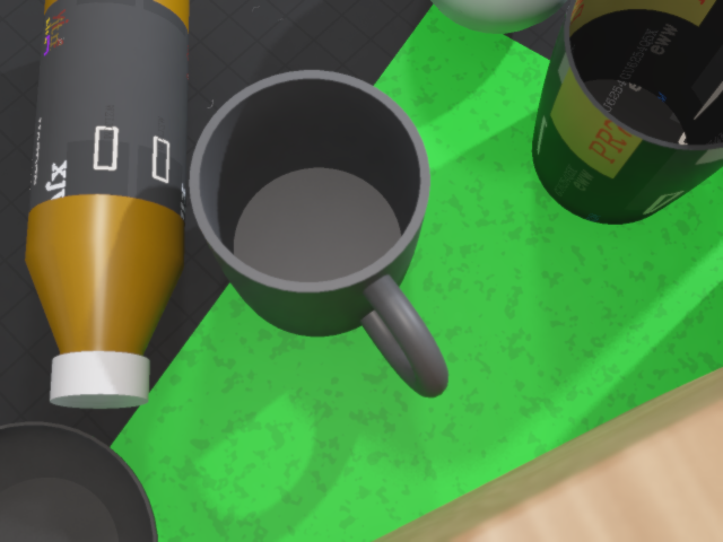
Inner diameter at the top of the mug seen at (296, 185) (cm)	6.5
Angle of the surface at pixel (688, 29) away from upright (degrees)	4
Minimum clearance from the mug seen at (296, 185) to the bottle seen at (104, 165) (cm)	1.0
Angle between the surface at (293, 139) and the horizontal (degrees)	88
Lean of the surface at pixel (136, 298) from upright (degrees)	40
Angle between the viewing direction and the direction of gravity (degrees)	17
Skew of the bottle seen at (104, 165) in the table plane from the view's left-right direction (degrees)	87
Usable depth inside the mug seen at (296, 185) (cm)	6.1
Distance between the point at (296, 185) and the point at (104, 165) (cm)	7.3
